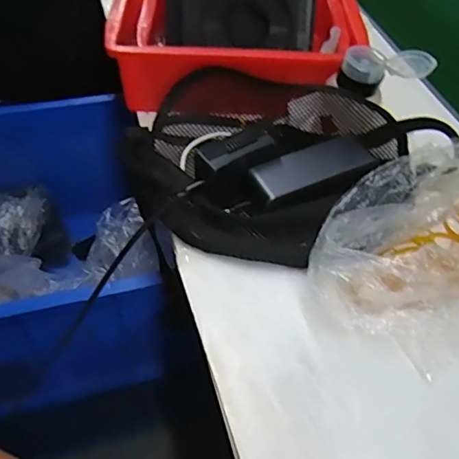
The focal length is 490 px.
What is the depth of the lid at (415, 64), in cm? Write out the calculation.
Edge pixels: (386, 62), (438, 65)
Physical span ≈ 5.1 cm
Apparent span = √((438 - 386)² + (65 - 62)²) = 52 px
Distance from the camera = focal length · physical span / apparent span = 490 · 5.1 / 52 = 48.1 cm
